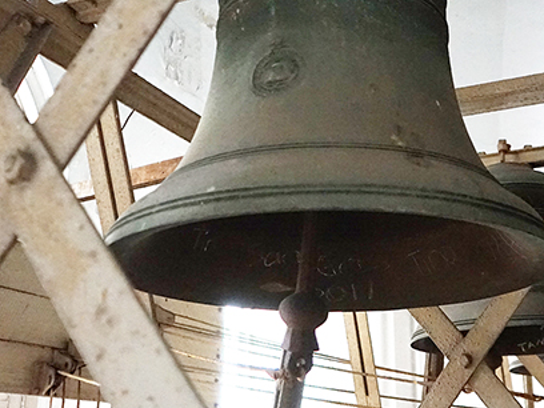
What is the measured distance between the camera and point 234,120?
105 centimetres

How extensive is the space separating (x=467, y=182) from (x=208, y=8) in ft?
13.2

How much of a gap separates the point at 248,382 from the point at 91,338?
14.4 ft

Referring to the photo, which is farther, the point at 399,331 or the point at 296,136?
the point at 399,331

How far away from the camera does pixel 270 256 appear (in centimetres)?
136

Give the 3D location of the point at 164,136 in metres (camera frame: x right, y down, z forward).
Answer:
(-0.53, -0.34, 4.33)

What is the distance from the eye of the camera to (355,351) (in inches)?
95.5

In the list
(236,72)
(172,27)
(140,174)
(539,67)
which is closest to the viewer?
(236,72)

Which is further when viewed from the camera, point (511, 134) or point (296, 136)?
point (511, 134)

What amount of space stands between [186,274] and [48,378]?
73 centimetres

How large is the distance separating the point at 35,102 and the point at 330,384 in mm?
2373

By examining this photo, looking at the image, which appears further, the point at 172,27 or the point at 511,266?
the point at 172,27

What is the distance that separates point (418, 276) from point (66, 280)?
732 millimetres

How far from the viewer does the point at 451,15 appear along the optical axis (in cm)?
548

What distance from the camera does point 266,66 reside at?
3.52 ft

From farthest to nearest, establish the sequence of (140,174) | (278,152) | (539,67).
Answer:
(539,67)
(140,174)
(278,152)

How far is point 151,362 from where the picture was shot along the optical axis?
66 centimetres

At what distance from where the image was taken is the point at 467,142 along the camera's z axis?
106cm

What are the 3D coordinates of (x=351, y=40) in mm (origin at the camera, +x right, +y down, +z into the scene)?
(98, -201, 1054)

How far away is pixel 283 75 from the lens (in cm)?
104

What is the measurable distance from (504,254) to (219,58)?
481 mm

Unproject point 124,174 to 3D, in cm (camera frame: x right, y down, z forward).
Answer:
(-28, -6, 166)

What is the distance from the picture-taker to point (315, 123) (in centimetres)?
96
